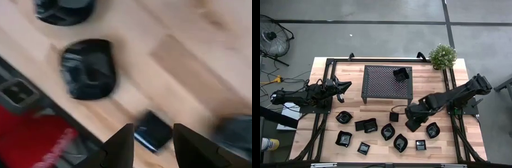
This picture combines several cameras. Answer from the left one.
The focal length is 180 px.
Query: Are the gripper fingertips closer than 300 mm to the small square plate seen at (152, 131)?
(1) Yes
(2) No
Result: 1
